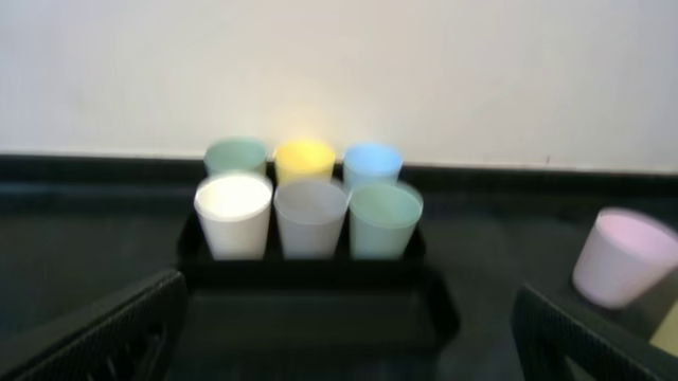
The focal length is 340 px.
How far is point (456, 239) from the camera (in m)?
0.447
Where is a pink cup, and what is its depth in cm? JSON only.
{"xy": [629, 253], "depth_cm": 32.7}
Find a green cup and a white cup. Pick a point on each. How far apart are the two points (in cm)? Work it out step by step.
Green cup: pixel (385, 204), depth: about 37.8 cm
White cup: pixel (234, 195), depth: about 36.4 cm
Gap in the image plane: about 16.2 cm
Depth gap = 37.8 - 36.4 = 1.4 cm
Total distance = sqrt(gap in the image plane^2 + depth gap^2) = sqrt(16.2^2 + 1.4^2) = 16.3 cm
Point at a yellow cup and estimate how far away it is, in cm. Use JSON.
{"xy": [304, 157], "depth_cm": 44.2}
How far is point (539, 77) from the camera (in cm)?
44.4
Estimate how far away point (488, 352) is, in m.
0.317
